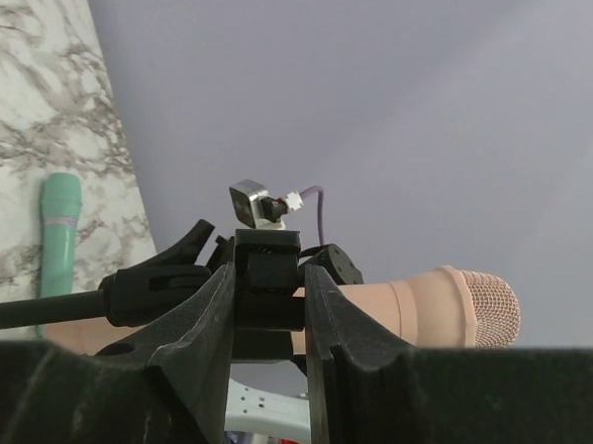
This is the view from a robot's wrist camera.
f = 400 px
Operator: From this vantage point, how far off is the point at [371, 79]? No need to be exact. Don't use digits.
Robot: Twenty-nine inches.
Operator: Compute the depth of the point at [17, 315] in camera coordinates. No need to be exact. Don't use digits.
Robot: Seven inches.
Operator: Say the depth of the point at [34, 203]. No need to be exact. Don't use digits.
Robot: Nineteen inches.
